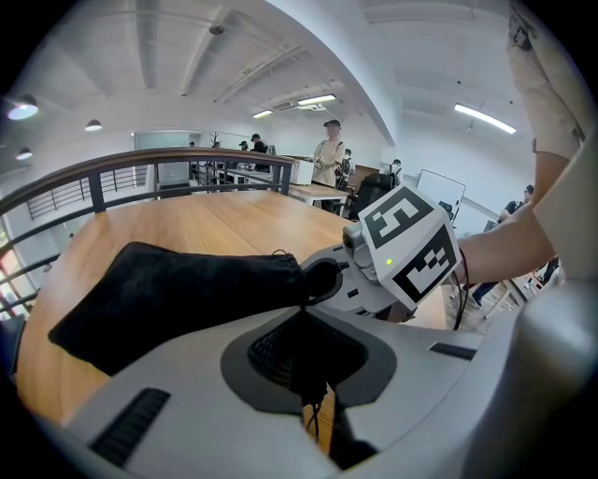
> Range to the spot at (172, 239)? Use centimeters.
The spot at (172, 239) sits about 27.0 cm away.
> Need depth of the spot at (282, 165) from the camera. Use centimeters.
It's about 105.5 cm away.
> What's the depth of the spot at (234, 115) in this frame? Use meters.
It's 4.357 m away.
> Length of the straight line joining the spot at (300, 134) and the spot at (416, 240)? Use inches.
236.8 in
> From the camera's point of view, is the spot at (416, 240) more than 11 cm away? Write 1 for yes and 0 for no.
0
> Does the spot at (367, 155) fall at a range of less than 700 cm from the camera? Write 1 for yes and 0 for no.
1
